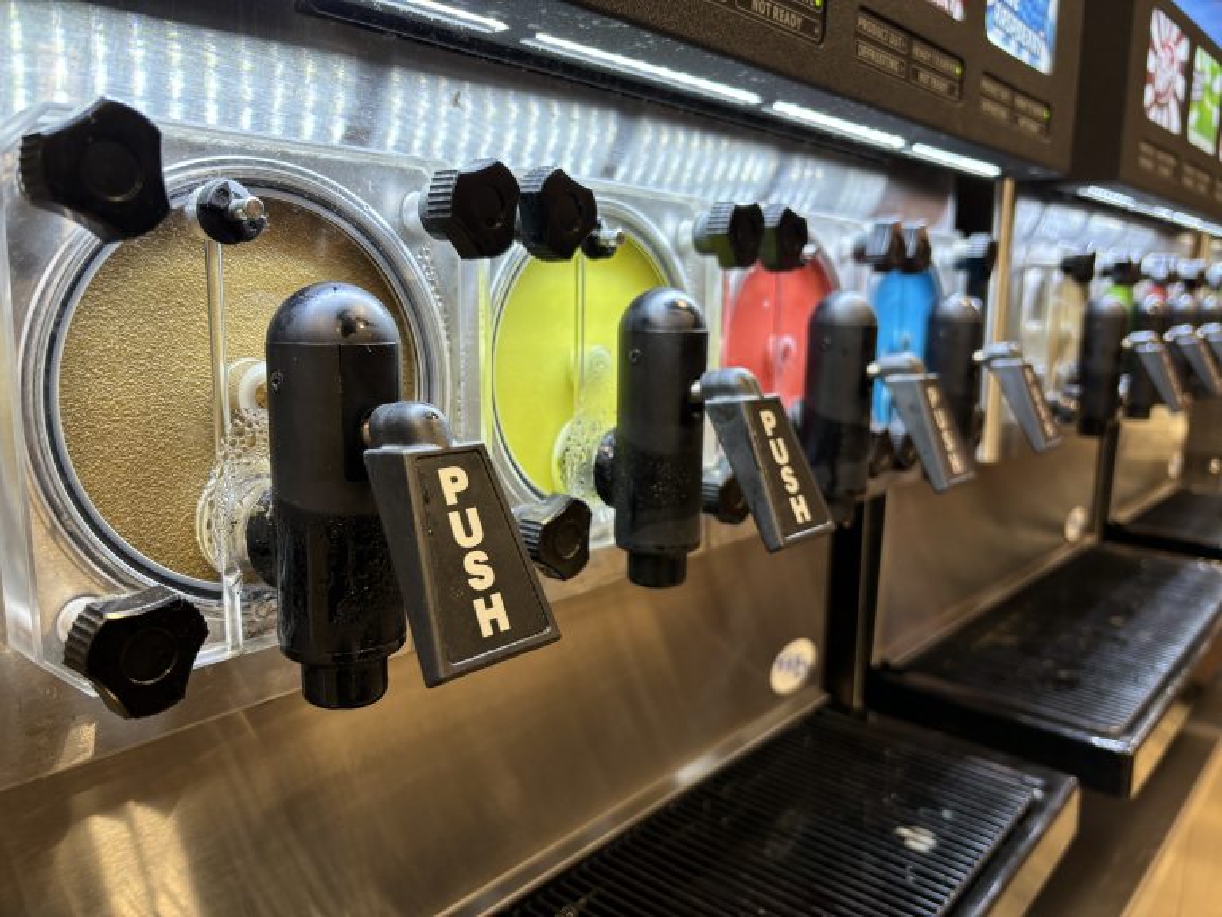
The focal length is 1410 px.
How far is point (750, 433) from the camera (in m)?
0.58
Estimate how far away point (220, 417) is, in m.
0.56
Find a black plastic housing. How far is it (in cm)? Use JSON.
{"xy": [331, 491], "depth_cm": 48.7}
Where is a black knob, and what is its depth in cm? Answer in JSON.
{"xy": [99, 171], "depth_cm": 45.0}
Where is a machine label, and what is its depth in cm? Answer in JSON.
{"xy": [474, 559], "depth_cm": 44.7}
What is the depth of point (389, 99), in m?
0.63
